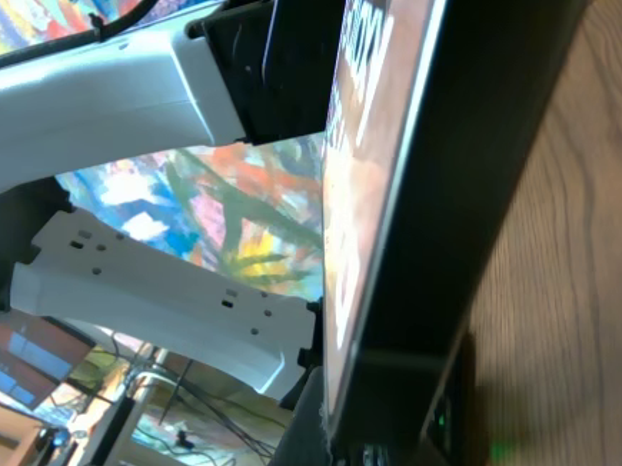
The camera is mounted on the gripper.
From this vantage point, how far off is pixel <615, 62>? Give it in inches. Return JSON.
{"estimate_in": 19.5}
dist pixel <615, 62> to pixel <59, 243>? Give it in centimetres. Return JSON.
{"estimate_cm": 57.2}
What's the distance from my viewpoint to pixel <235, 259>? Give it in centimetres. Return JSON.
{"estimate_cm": 127.2}
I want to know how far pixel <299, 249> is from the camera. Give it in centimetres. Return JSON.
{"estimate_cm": 118.1}
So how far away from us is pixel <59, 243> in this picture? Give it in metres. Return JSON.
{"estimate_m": 0.301}
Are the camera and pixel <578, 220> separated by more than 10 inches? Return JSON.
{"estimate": true}
